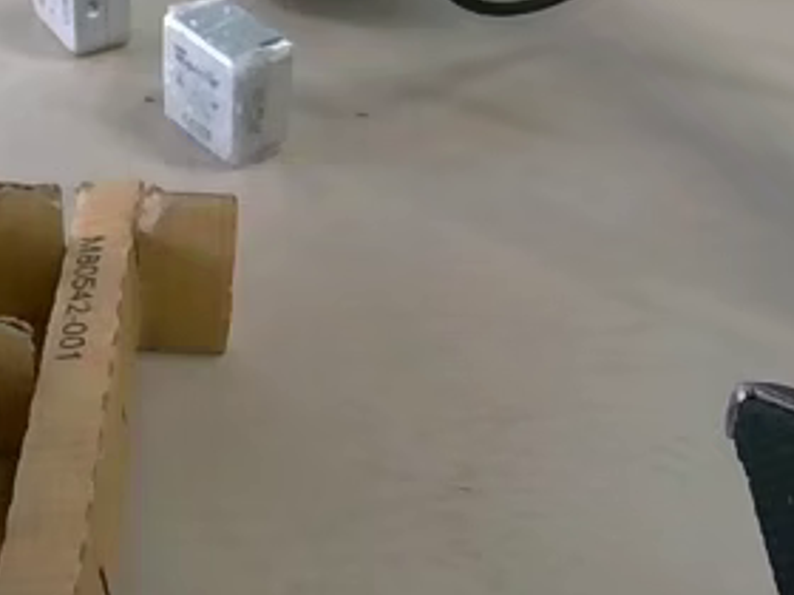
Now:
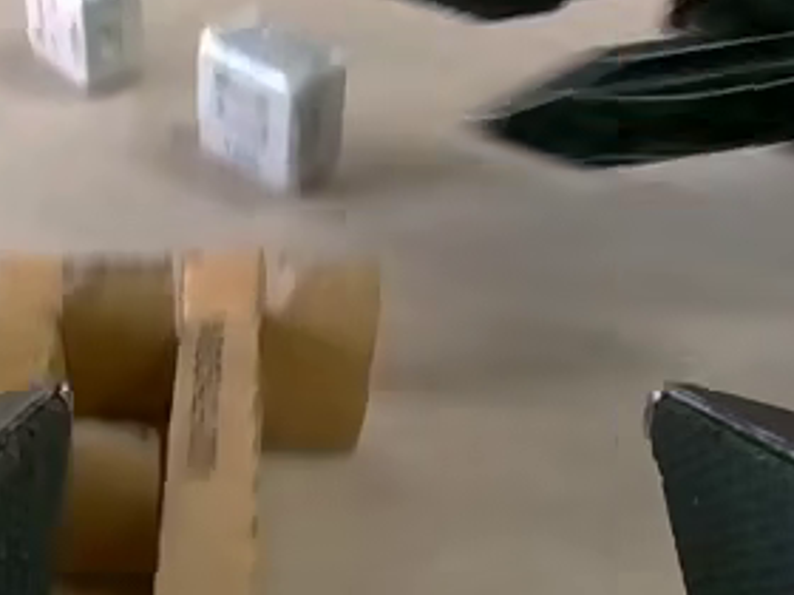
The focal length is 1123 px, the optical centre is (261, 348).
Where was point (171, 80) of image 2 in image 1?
[149, 50]
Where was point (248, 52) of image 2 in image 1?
[204, 29]
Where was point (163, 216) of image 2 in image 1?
[111, 174]
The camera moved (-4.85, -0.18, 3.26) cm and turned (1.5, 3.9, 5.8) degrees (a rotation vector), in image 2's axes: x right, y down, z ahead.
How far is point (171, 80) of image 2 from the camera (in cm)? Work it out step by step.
Match in image 1: (149, 50)
Lens distortion: small
Without the rotation = (149, 50) rotated by (-1.5, -3.9, -5.8) degrees = (44, 95)
Shift in x = 44 − 171 = -127 px
Pixels from centre = 44 − 261 = -217 px
Depth = (focal length × move right − pixels from centre × move ahead) / shift = (1123 × (-4.85) − (-217) × 3.26) / (-127) = (-5446.55 − (-707.42)) / (-127) = -4739.13 / (-127) = 37.3 cm
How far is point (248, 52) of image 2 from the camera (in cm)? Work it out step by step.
Match in image 1: (204, 29)
Lens distortion: small
Without the rotation = (204, 29) rotated by (-1.5, -3.9, -5.8) degrees = (97, 70)
Shift in x = 97 − 248 = -151 px
Pixels from centre = 97 − 261 = -164 px
Depth = (focal length × move right − pixels from centre × move ahead) / shift = (1123 × (-4.85) − (-164) × 3.26) / (-151) = (-5446.55 − (-534.64)) / (-151) = -4911.91 / (-151) = 32.5 cm
